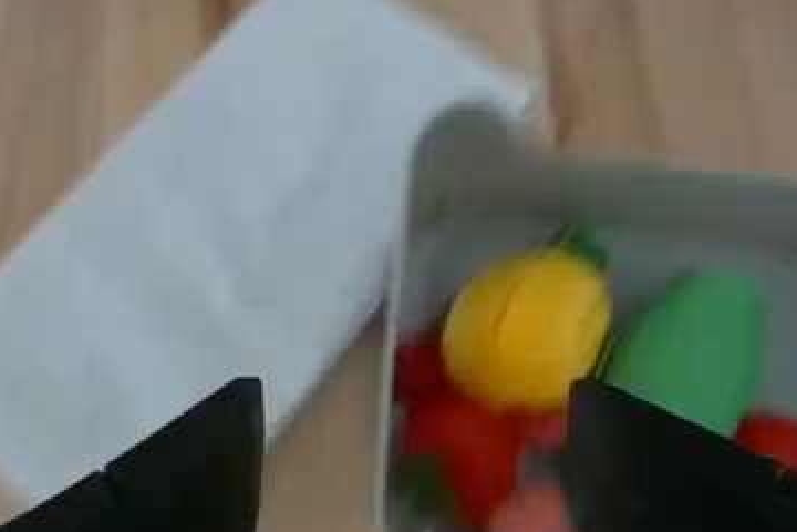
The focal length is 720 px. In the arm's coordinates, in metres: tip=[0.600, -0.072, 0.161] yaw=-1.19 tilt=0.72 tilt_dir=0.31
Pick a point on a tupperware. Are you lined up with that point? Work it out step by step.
Tupperware: at (702, 242)
Where the gripper would land if lowered vertically: (356, 504)
Offset right in the image ≈ 0.136 m
Offset up in the image ≈ 0.097 m
Image right, in the arm's axes = (cos(yaw), sin(yaw)) = (cos(-1.19), sin(-1.19)) = (0.372, -0.928)
Image up, in the arm's axes = (-sin(yaw), cos(yaw)) = (0.928, 0.372)
Move = offset right × image right + offset up × image up = 0.136 × (0.372, -0.928) + 0.097 × (0.928, 0.372) = (0.141, -0.090) m
Target = tip + move = (0.600, -0.072) + (0.141, -0.090) = (0.741, -0.162) m
Length of the move = √(0.141² + (-0.090)²) = 0.167 m
Lined up (within 0.02 m)? 0.167 ≥ 0.02, so no
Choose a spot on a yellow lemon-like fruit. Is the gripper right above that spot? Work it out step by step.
Yellow lemon-like fruit: at (525, 326)
Where the gripper would land if lowered vertically: (356, 504)
Offset right in the image ≈ 0.049 m
Offset up in the image ≈ 0.048 m
Image right, in the arm's axes = (cos(yaw), sin(yaw)) = (cos(-1.19), sin(-1.19)) = (0.372, -0.928)
Image up, in the arm's axes = (-sin(yaw), cos(yaw)) = (0.928, 0.372)
Move = offset right × image right + offset up × image up = 0.049 × (0.372, -0.928) + 0.048 × (0.928, 0.372) = (0.063, -0.028) m
Target = tip + move = (0.600, -0.072) + (0.063, -0.028) = (0.663, -0.100) m
Length of the move = √(0.063² + (-0.028)²) = 0.069 m
Lined up (within 0.02 m)? 0.069 ≥ 0.02, so no
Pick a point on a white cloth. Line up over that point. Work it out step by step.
White cloth: at (193, 264)
Where the gripper would land if lowered vertically: (356, 504)
Offset right in the image ≈ -0.060 m
Offset up in the image ≈ 0.083 m
Image right, in the arm's axes = (cos(yaw), sin(yaw)) = (cos(-1.19), sin(-1.19)) = (0.372, -0.928)
Image up, in the arm's axes = (-sin(yaw), cos(yaw)) = (0.928, 0.372)
Move = offset right × image right + offset up × image up = -0.060 × (0.372, -0.928) + 0.083 × (0.928, 0.372) = (0.055, 0.087) m
Target = tip + move = (0.600, -0.072) + (0.055, 0.087) = (0.655, 0.015) m
Length of the move = √(0.055² + 0.087²) = 0.103 m
Already lined up (within 0.02 m)? 0.103 ≥ 0.02, so no
